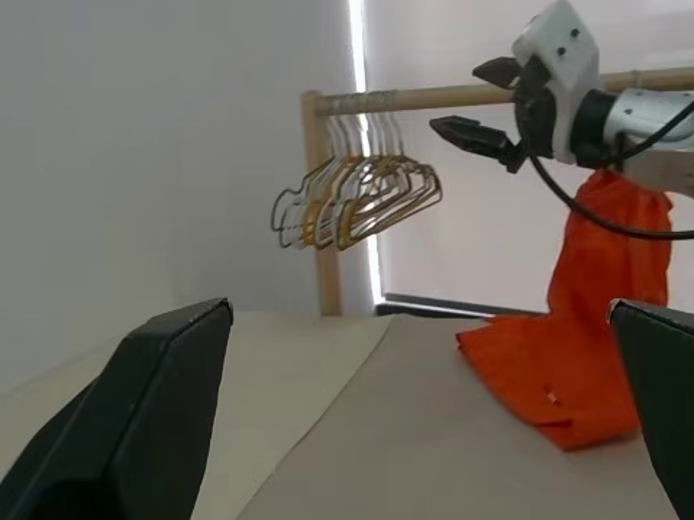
farthest of point column 397, row 345 and point column 552, row 443 = point column 397, row 345
the wooden rail at pixel column 426, row 96 observed depth (meters) = 0.775
deeper of point column 361, row 384 and point column 623, row 328 = point column 361, row 384
point column 538, row 428 range from camera (meters) = 0.504
camera-to-point column 504, row 357 distance (meters) = 0.632
measured depth of point column 583, row 280 (meters) = 0.579
